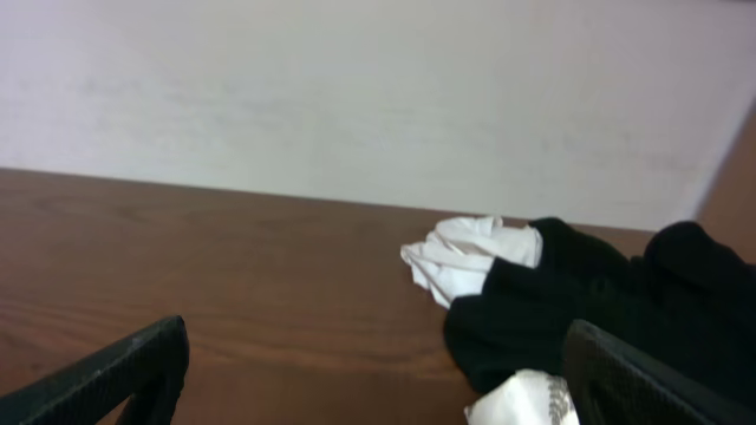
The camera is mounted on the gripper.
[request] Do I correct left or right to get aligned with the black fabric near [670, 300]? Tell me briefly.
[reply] I'd say right.
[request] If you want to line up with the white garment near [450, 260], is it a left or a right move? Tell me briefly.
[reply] The white garment near [450, 260]? right.
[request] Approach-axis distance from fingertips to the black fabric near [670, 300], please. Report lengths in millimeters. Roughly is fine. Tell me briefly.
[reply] 234 mm along the approach axis.
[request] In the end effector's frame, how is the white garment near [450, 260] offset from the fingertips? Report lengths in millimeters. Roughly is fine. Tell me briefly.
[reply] It's 79 mm right, 146 mm down and 278 mm forward.
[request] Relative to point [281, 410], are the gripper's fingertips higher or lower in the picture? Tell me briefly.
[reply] The gripper's fingertips are higher in the picture.
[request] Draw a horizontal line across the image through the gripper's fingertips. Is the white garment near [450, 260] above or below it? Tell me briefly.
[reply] In the image, the white garment near [450, 260] is above the gripper's fingertips.
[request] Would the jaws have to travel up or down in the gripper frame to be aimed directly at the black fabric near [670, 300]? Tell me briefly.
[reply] Move the gripper down.
